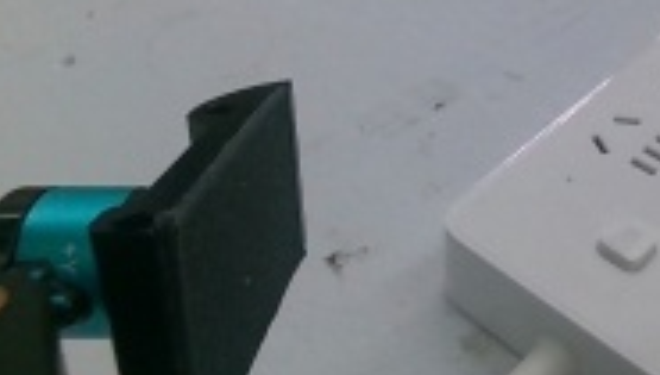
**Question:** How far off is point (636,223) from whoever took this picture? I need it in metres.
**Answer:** The depth is 0.190 metres.

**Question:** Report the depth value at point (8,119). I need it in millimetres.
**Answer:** Close to 307 millimetres.

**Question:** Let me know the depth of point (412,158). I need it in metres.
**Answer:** Around 0.262 metres.

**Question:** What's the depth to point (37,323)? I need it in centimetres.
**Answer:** It's roughly 6.8 centimetres from the lens.

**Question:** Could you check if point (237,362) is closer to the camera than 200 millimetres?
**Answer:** yes

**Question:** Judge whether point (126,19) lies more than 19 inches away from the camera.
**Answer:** no

